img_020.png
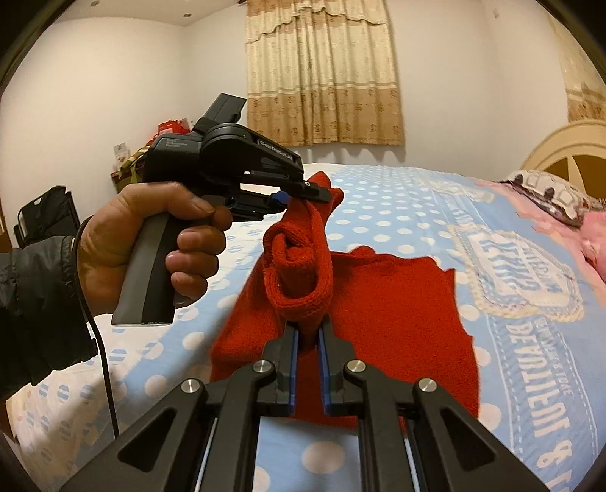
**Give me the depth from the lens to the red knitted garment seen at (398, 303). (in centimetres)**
About 22.5 centimetres.

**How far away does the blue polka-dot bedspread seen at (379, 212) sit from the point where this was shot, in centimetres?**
About 52.4 centimetres.

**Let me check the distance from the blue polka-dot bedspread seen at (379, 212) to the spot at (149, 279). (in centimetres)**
About 50.3 centimetres.

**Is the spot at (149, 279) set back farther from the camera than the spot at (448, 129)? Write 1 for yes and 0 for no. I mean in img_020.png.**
0

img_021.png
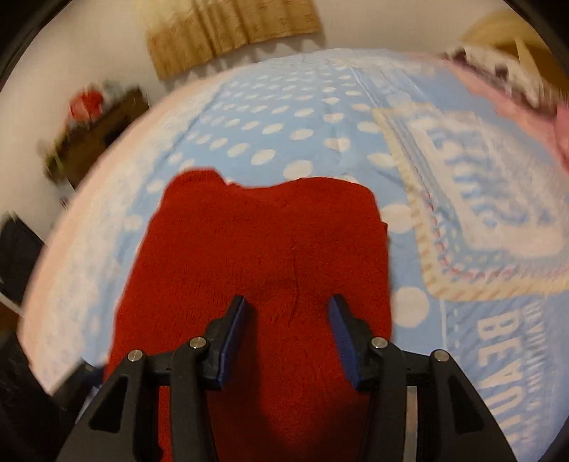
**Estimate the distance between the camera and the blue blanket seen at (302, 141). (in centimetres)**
About 24.3 centimetres.

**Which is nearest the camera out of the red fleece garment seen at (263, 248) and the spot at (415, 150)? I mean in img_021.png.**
The red fleece garment seen at (263, 248).

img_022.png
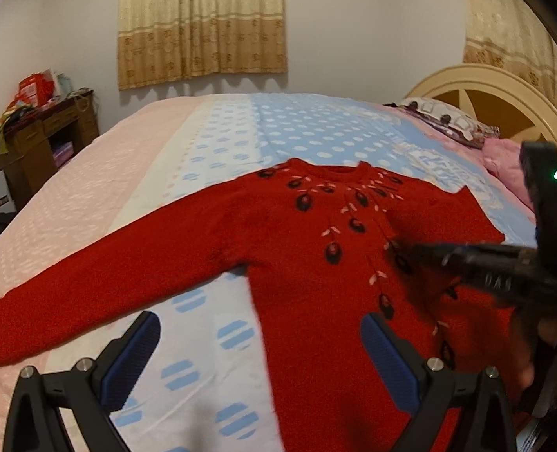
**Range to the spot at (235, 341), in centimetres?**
About 17.3 centimetres.

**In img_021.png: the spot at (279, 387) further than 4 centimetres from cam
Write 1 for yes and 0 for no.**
1

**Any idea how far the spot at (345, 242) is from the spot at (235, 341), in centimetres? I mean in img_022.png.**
About 15.7 centimetres.

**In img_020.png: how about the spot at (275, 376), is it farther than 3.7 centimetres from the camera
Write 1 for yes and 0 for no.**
1

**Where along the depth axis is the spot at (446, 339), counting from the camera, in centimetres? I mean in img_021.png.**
About 10.3 centimetres.

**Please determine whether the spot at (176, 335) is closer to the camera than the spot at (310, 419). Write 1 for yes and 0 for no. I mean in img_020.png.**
0

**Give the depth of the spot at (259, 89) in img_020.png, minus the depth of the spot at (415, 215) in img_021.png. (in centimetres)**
162.2 centimetres.

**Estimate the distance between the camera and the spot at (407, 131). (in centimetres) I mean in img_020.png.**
About 165.9 centimetres.

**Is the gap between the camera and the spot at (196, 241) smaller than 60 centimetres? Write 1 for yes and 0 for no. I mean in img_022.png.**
1

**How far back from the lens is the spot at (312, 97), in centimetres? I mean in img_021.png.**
About 32.4 centimetres.

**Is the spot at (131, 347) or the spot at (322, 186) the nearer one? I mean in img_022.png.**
The spot at (131, 347).

